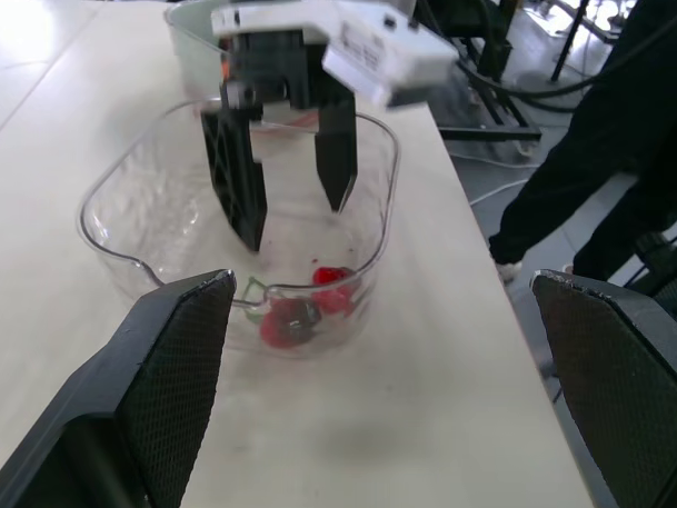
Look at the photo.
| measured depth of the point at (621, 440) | 7 centimetres. |
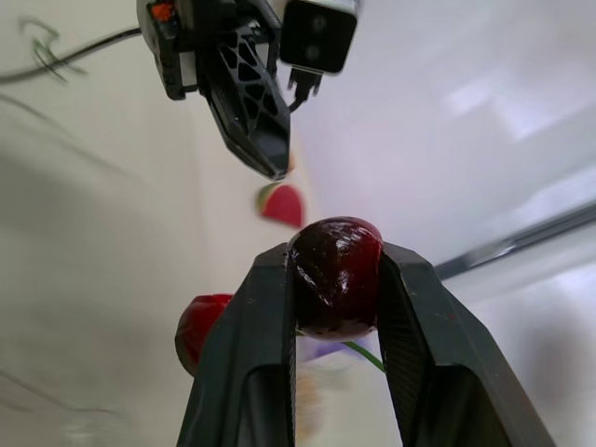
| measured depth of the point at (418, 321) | 6 centimetres. |
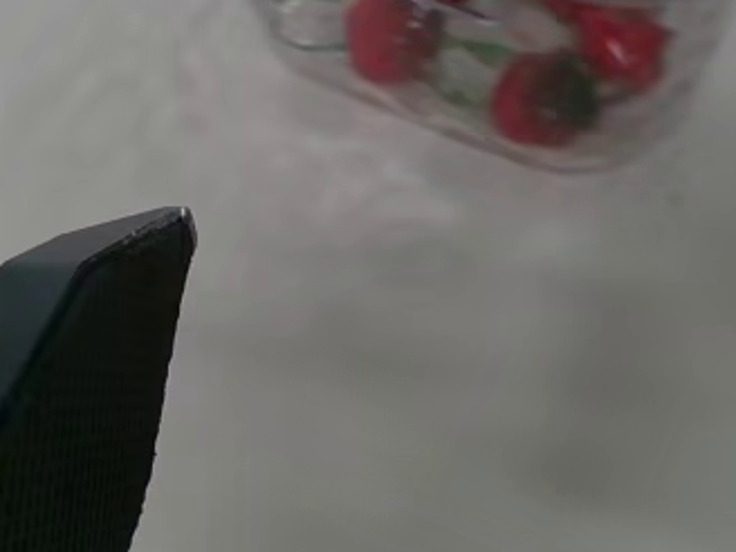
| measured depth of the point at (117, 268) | 8 centimetres. |
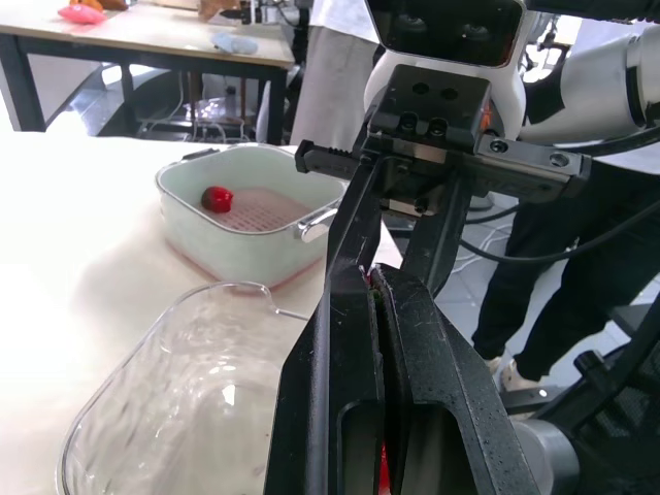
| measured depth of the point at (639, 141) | 24 centimetres. |
